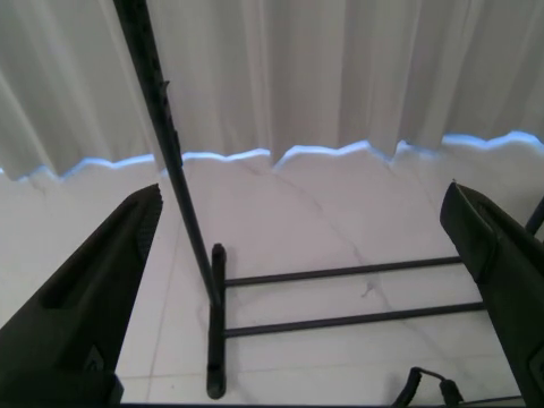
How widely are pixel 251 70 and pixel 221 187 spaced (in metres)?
0.400

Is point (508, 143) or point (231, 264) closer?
point (231, 264)

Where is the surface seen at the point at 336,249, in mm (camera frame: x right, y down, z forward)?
(182, 131, 1045)

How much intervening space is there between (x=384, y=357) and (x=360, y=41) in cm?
90.6

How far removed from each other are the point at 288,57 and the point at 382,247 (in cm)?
65.7

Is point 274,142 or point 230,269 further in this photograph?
point 274,142

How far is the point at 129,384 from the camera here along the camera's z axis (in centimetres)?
78.4

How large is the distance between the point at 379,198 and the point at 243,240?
466 mm

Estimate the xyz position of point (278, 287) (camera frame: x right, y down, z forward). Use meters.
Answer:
(0.017, 0.219, 0.961)

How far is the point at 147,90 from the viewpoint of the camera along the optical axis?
1.479 feet

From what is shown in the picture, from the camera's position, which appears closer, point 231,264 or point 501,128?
point 231,264

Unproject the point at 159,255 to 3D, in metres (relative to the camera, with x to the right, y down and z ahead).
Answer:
(-0.325, 0.149, 1.057)

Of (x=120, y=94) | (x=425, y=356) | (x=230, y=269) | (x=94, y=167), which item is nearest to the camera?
(x=425, y=356)

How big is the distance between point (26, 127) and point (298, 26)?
963 mm

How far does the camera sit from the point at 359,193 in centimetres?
122.6

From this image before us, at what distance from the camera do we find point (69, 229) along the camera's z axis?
1.155m

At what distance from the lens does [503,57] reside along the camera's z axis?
1.171 m

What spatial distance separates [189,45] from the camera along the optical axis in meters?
1.136

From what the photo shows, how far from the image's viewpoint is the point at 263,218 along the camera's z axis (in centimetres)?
115.3

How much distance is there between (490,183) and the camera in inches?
48.72

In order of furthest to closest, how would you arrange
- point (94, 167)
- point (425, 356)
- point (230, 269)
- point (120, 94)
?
point (94, 167)
point (120, 94)
point (230, 269)
point (425, 356)

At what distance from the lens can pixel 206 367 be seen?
31.99 inches

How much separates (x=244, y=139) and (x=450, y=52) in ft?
2.410
